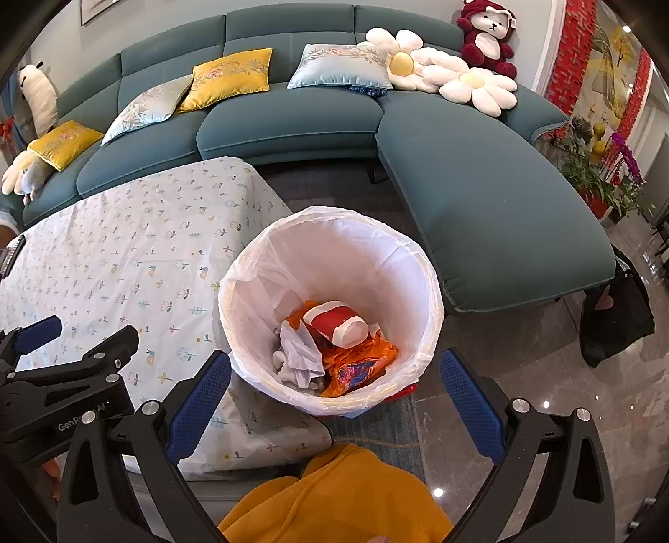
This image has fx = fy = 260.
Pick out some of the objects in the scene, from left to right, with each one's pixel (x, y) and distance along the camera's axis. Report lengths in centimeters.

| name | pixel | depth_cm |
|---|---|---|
| yellow cushion | [215, 80] | 78.3 |
| light blue cushion | [280, 124] | 79.4 |
| crumpled white tissue | [303, 363] | 38.3 |
| red and white cup | [335, 320] | 38.8 |
| orange plastic wrapper | [348, 369] | 36.9 |
| light blue cushion | [363, 65] | 80.3 |

